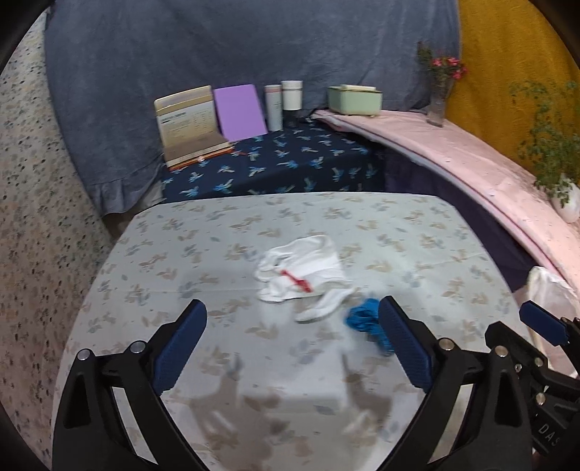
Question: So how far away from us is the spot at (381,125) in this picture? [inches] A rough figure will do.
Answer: 27in

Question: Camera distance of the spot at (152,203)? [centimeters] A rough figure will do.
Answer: 71cm

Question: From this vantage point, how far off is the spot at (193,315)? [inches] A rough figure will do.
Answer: 4in

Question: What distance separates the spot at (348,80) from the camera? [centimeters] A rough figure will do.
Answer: 78cm

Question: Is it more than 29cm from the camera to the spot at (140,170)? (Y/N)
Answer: Y

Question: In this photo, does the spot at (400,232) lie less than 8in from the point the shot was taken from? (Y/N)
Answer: N

